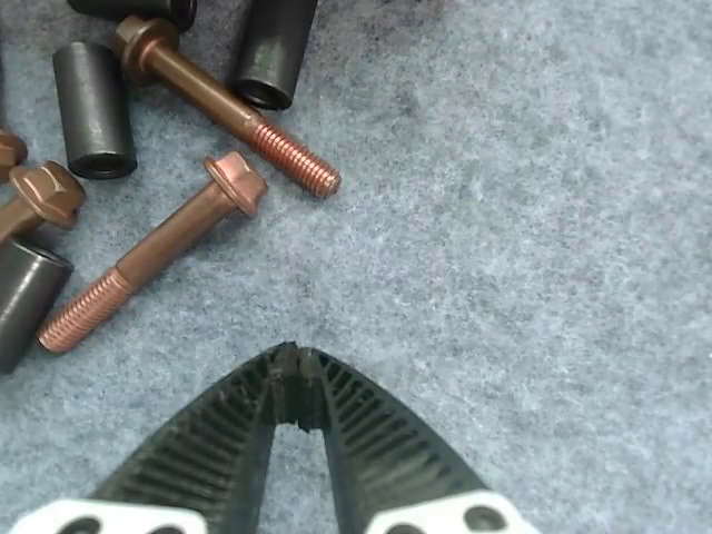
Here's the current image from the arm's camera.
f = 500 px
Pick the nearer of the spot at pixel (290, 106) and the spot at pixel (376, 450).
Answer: the spot at pixel (376, 450)
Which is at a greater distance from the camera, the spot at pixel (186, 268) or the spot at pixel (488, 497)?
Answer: the spot at pixel (186, 268)
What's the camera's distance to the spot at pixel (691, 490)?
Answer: approx. 12.6 cm
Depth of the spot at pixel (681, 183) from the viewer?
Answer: approx. 13.6 cm
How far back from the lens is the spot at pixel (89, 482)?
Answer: approx. 13.6 cm
